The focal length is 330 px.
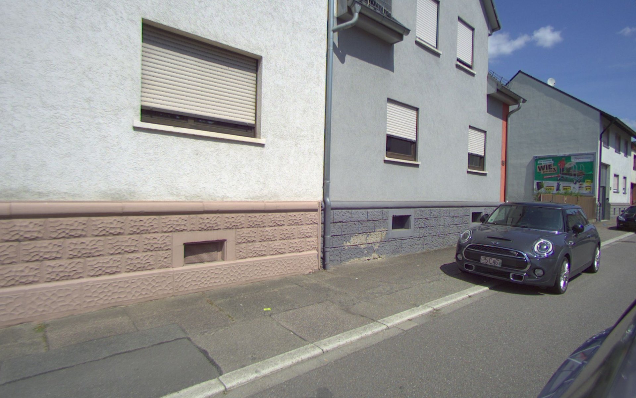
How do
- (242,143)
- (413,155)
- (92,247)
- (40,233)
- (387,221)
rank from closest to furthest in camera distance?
(40,233), (92,247), (242,143), (387,221), (413,155)

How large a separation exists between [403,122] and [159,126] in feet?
18.1

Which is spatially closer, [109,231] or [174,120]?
[109,231]

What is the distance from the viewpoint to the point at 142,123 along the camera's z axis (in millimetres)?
4208

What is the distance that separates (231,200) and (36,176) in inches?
90.0

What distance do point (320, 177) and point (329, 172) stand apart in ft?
0.62

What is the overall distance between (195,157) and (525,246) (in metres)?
5.27

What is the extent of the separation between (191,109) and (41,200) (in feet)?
6.90

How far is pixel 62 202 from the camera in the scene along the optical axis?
3.67m

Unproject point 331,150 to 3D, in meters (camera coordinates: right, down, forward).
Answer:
(0.34, -0.82, 6.31)

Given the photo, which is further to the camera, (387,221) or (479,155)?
(479,155)

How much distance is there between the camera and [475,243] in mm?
5780

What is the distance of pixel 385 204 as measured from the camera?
24.0ft

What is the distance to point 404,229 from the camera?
25.7ft

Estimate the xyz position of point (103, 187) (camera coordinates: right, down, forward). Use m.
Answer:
(-2.55, -0.09, 3.99)

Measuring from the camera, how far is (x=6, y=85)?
3.41 m

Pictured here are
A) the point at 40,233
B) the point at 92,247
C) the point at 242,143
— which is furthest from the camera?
the point at 242,143

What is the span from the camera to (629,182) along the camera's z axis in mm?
28814

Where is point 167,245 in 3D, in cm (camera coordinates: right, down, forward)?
(-195, 64, 440)

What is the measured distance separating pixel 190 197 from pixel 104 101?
59.8 inches

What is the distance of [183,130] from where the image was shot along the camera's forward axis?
454 centimetres

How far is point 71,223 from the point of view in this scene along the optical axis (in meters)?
3.73

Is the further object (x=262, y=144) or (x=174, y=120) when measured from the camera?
(x=262, y=144)
